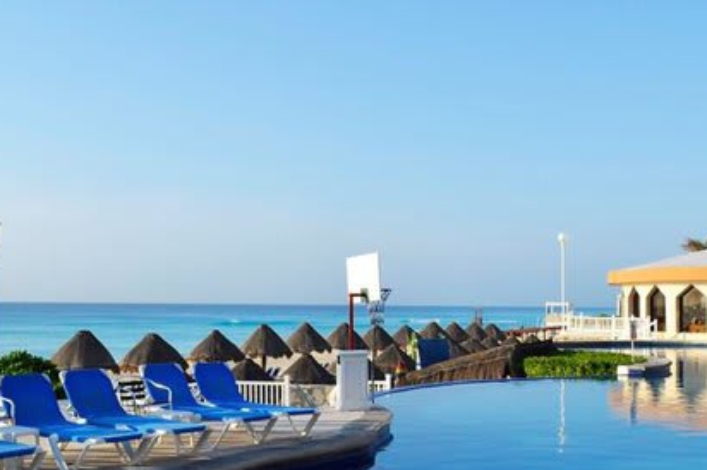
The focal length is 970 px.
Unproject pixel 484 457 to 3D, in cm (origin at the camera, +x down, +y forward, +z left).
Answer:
(244, 1054, -144)

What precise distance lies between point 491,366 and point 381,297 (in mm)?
7250

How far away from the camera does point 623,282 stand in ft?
119

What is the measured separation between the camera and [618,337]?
31484 mm

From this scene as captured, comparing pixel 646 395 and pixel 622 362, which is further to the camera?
pixel 622 362

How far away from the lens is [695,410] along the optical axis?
14.4 meters

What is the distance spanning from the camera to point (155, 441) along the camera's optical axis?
9645 millimetres

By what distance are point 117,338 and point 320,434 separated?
7113 cm

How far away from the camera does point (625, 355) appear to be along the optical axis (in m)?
20.8

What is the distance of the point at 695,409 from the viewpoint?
47.9 feet

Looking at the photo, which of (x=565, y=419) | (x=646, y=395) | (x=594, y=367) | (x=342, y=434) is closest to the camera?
(x=342, y=434)

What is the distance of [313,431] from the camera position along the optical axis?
10778mm

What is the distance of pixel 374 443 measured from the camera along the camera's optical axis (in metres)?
10.8

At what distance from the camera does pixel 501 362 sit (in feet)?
65.1

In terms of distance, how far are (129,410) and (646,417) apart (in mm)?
7261

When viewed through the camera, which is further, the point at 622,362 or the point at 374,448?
the point at 622,362

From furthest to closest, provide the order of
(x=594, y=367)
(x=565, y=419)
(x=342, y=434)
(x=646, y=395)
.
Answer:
(x=594, y=367)
(x=646, y=395)
(x=565, y=419)
(x=342, y=434)

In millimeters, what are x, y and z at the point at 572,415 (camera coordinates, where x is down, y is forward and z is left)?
(2648, 14001, -3202)

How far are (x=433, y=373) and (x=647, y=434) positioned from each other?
8204 millimetres

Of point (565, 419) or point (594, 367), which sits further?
point (594, 367)

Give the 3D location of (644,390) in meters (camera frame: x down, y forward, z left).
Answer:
(2.83, 17.38, -5.30)

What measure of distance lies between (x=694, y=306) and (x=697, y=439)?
2755 cm

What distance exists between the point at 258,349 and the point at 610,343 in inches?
513
